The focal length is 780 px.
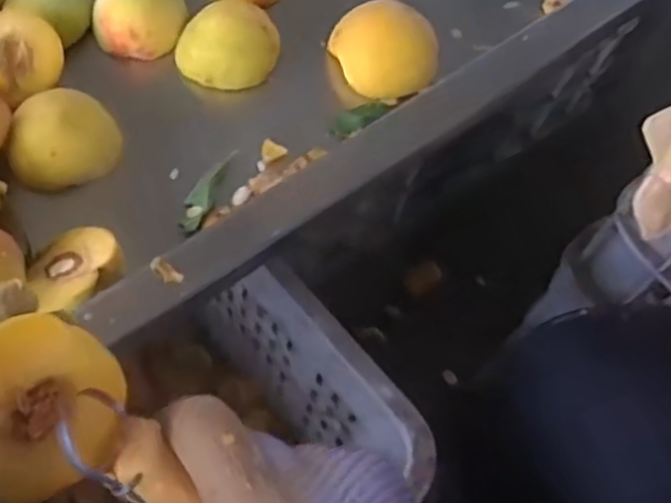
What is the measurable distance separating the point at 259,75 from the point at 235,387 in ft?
1.223

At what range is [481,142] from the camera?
936 mm

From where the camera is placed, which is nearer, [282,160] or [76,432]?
[76,432]

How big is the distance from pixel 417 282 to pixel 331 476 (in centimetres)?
61.2

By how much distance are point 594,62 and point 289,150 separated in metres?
0.566

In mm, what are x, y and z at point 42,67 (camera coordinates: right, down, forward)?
(-181, -113, 458)

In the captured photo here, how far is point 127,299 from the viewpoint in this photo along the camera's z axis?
0.369 meters

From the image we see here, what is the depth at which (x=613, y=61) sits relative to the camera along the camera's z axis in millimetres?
913

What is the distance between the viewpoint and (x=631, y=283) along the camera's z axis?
1.810ft

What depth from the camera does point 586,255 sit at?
1.917 feet

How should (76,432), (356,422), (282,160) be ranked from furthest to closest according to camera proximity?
(356,422), (282,160), (76,432)

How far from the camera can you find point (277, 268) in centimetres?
56.9

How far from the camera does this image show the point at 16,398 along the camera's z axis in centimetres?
27.5

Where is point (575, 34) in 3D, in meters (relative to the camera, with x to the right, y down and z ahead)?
(0.138, -0.127, 0.470)

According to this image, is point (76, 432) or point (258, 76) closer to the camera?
point (76, 432)

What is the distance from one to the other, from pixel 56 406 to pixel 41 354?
0.81 inches

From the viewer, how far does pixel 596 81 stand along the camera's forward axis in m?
0.942

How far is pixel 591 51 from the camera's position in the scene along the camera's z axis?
90.1cm

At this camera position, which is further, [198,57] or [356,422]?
[356,422]

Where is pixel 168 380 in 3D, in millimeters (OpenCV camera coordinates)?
(-169, 129, 790)

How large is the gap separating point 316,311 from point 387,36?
0.194m

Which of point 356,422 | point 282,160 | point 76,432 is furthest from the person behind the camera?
point 356,422

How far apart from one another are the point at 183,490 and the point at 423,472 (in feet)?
0.884
